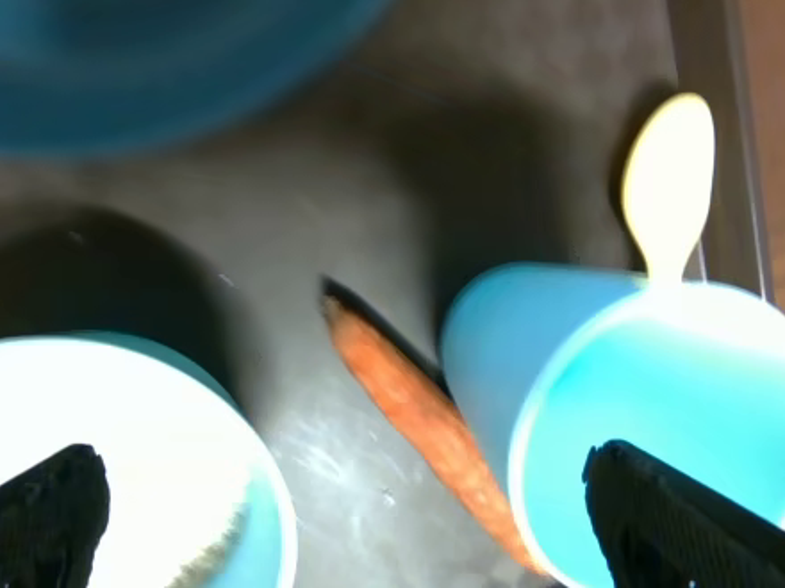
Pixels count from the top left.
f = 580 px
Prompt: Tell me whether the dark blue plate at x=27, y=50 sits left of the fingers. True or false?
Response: true

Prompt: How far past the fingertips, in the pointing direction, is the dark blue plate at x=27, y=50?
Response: 106 mm

